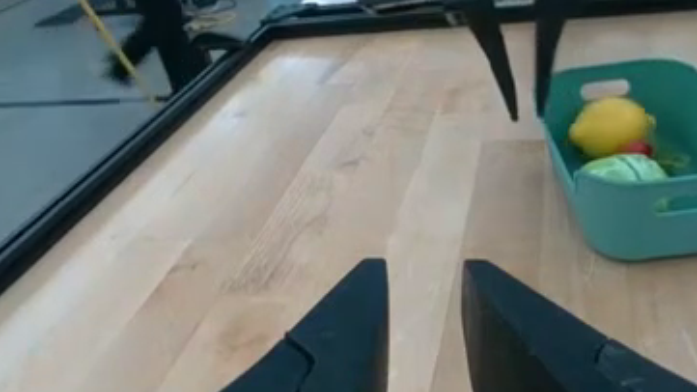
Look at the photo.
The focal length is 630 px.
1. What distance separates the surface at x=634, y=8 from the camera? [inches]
About 26.3 inches.
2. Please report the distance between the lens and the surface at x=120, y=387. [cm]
Close to 33.8 centimeters.
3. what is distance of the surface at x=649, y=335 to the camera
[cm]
Roughly 29.9 centimeters.
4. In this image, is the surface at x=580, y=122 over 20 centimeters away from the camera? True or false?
true
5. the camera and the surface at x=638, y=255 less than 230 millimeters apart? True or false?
false
